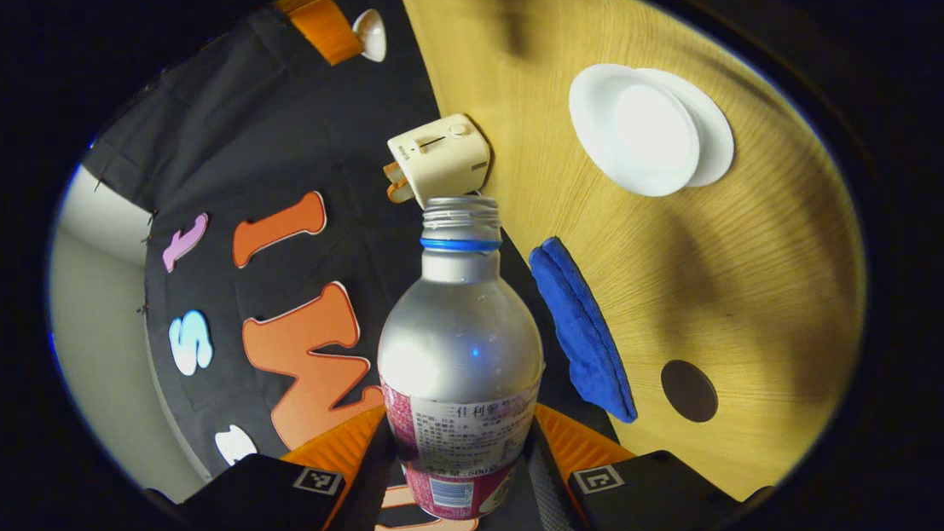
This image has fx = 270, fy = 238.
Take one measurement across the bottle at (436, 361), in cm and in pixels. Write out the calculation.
Real span ≈ 5.7 cm
Edges: (378, 373), (540, 340)
Span in pixels = √((540 − 378)² + (373 − 340)²) = 165 px
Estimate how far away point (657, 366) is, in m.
0.219
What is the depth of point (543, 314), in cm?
46.6
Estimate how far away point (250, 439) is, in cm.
38.4
